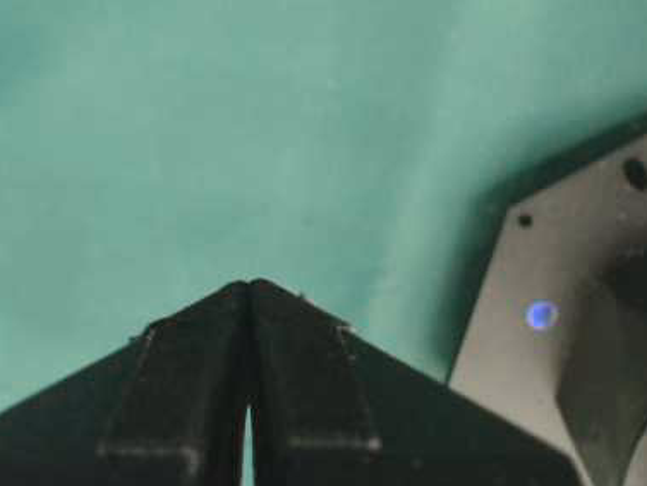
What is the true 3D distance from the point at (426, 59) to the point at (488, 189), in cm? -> 5.8 cm
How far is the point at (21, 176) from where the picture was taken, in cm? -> 40.3 cm
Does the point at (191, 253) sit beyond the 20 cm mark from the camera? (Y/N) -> Y
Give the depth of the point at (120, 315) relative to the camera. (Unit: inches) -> 16.9 in
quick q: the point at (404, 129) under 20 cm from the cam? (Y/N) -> N
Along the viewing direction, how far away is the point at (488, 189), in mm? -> 419 mm
